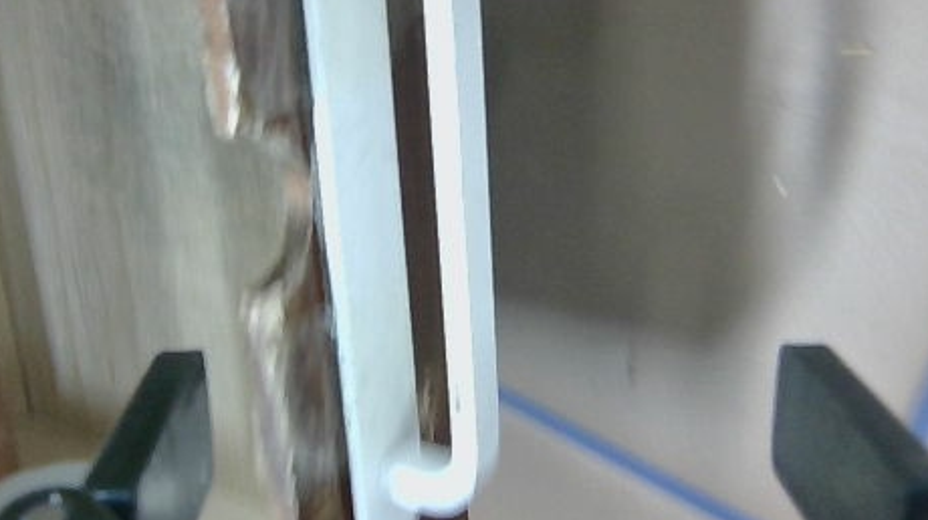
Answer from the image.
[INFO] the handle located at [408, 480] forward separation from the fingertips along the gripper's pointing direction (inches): 2.6
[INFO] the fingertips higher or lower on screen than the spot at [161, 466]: higher
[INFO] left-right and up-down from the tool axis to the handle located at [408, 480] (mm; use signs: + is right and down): [-16, 64]
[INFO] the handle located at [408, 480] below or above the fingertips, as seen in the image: below
